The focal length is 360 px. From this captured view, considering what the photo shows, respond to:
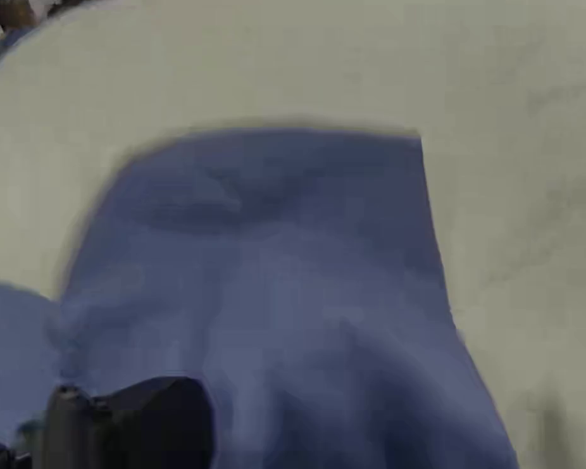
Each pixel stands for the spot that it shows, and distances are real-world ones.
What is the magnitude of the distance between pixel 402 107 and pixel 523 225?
0.101 m

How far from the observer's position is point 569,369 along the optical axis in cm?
10.0

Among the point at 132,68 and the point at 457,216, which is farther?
the point at 132,68

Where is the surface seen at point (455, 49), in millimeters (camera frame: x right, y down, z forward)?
(111, -136, 219)

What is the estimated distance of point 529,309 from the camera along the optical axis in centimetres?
11.8

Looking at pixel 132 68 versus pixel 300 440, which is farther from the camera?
pixel 132 68

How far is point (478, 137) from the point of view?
0.170 meters

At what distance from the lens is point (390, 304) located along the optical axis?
130 mm

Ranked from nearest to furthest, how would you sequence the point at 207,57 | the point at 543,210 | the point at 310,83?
the point at 543,210 → the point at 310,83 → the point at 207,57

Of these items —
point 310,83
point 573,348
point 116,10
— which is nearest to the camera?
point 573,348

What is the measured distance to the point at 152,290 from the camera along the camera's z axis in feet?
0.512

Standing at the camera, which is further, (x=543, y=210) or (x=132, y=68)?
(x=132, y=68)

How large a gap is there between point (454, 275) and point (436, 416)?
0.191 ft

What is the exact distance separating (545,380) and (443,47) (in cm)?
23.1

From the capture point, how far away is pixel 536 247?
0.130 meters

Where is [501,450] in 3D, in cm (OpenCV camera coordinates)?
(6.3, 7.5, 9.2)

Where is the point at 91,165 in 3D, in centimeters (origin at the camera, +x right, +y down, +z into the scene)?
(-15.3, -4.6, 24.5)

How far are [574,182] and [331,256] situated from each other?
0.418 ft

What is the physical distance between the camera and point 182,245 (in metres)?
0.168

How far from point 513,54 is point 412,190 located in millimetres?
156

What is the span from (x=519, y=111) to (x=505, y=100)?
0.042 ft

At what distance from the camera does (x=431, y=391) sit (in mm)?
108

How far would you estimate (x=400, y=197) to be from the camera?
0.157 metres
